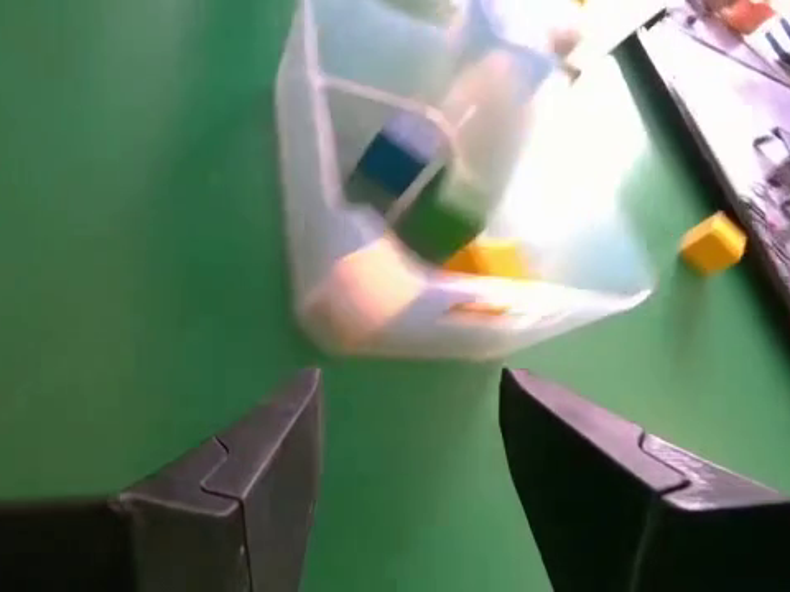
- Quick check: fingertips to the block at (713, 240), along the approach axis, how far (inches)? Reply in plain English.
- Projected onto the approach axis, the distance from the fingertips to the block at (713, 240) comes to 11.6 in.
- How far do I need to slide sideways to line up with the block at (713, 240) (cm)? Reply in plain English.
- Lining my fingers up with the block at (713, 240) takes a sideways move of 24.8 cm right.
